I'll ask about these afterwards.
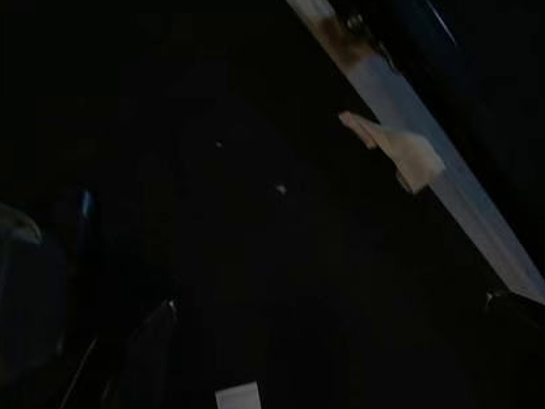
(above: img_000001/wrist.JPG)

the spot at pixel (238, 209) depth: 649 mm
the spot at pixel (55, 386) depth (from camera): 75 mm
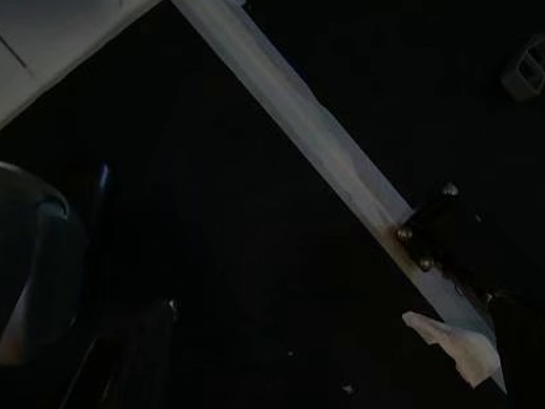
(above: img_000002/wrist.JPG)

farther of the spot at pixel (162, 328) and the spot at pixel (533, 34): the spot at pixel (533, 34)
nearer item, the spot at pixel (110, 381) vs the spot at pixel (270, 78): the spot at pixel (110, 381)
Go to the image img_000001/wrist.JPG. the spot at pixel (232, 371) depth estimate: 664 mm
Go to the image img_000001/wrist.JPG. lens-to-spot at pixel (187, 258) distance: 646 mm
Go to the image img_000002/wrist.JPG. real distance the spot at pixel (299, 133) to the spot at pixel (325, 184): 47 mm
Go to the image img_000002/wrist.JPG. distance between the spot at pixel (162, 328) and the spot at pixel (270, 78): 367 mm
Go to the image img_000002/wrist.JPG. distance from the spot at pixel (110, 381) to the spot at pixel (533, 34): 421 mm
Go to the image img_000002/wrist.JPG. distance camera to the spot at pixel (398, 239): 407 mm
